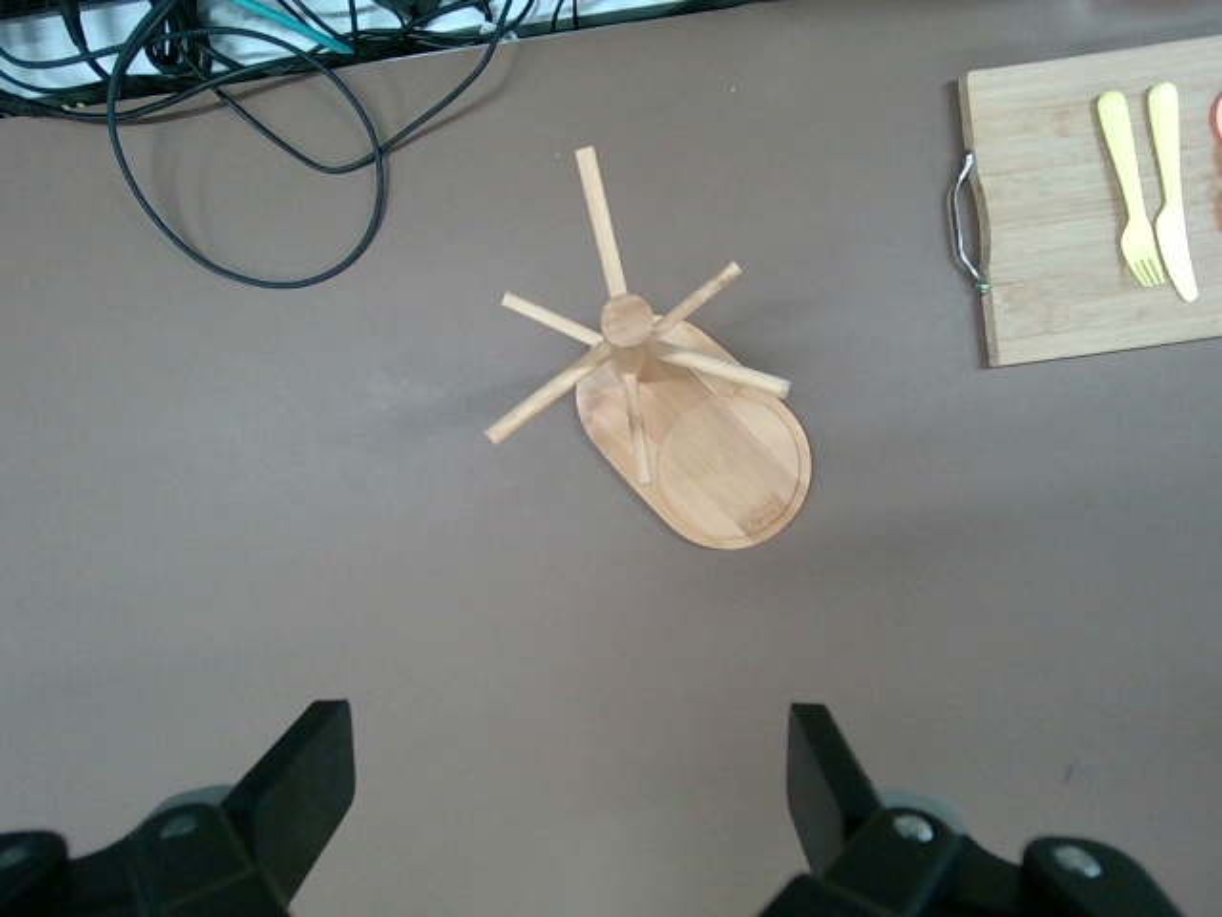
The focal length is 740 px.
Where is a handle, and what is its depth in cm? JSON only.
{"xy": [1114, 106], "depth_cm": 58.9}
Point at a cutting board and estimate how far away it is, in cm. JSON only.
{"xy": [1066, 297], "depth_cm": 60.2}
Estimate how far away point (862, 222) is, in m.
0.62
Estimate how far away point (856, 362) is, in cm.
62.2
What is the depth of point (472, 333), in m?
0.62
